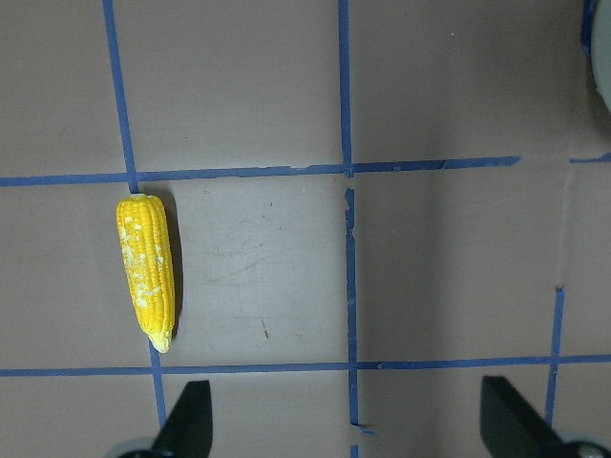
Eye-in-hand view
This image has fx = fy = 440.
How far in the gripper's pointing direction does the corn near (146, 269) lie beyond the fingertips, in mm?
approx. 297 mm
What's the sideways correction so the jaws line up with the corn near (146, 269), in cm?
left: 18 cm
